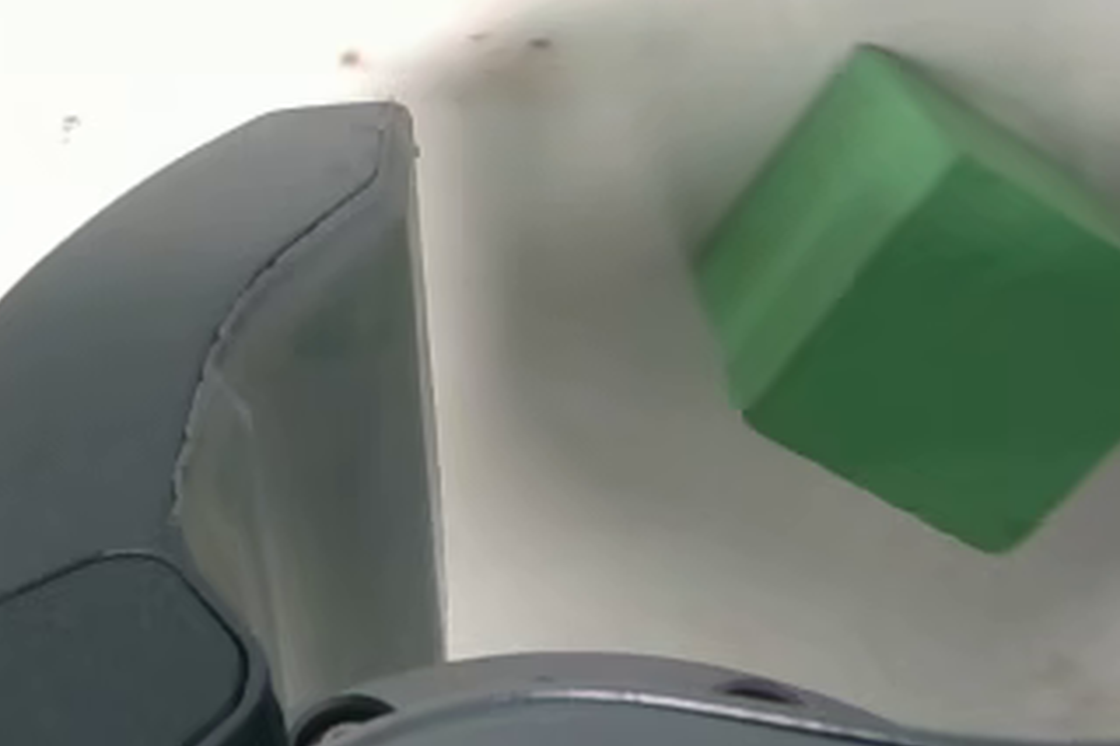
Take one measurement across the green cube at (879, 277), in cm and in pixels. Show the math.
Real span ≈ 5.4 cm
Edge pixels: (754, 175), (1105, 460)
Span in pixels = √((1105 - 754)² + (460 - 175)²) = 452 px
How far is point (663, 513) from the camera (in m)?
0.211
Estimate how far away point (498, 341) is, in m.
0.199
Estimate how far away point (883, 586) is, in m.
0.215
